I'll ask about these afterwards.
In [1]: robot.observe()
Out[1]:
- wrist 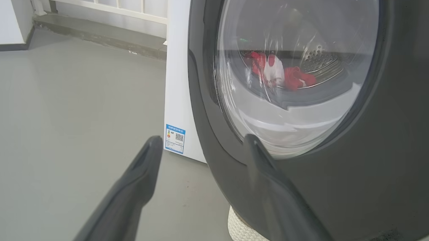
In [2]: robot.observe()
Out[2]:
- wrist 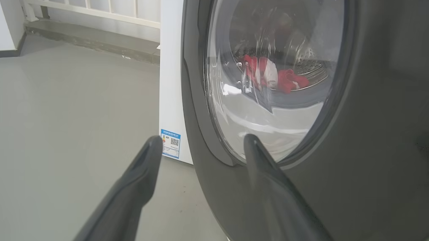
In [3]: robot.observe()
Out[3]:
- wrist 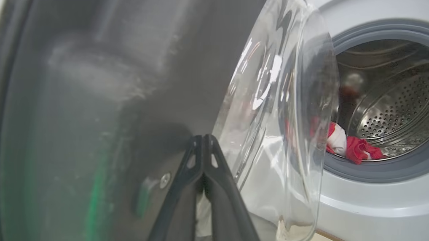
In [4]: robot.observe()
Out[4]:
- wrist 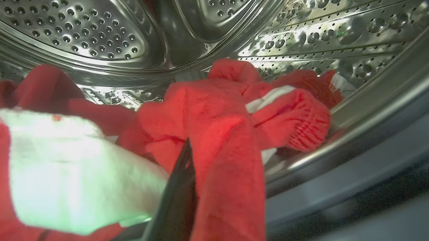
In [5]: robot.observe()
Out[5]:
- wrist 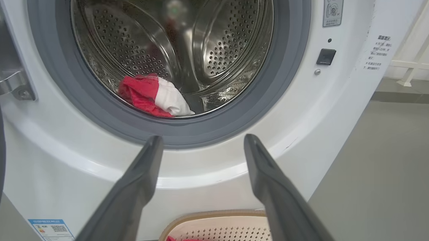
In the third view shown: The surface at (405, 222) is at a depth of 459 millimeters.
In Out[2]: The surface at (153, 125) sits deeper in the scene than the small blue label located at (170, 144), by 211 millimeters.
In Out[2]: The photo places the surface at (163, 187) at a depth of 639 millimeters.
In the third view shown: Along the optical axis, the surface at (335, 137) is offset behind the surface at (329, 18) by 150 millimeters.
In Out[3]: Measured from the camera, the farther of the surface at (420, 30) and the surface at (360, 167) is the surface at (360, 167).
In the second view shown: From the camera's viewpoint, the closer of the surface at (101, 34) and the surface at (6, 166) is the surface at (6, 166).
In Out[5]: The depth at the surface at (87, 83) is 287 millimeters.
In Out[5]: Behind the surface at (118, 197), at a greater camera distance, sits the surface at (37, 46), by 162 millimeters.
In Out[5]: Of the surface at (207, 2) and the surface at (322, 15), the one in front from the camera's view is the surface at (322, 15).
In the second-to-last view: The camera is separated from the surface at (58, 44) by 299 millimeters.
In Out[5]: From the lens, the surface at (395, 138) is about 1060 millimeters away.
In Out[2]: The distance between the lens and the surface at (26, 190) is 547 millimeters.
